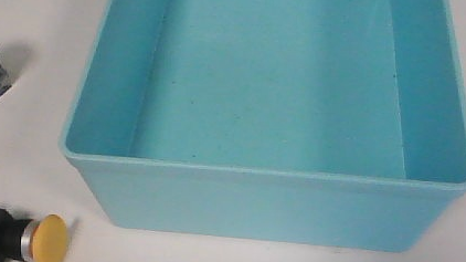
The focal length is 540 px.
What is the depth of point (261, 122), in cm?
45.2
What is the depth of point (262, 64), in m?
0.487
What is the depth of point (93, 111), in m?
0.361
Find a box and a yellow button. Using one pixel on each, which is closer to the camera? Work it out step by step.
Box: at (272, 95), depth ≈ 46.7 cm
Yellow button: at (49, 242), depth ≈ 37.0 cm
Comparison: 37.0 < 46.7
Closer to the camera: yellow button
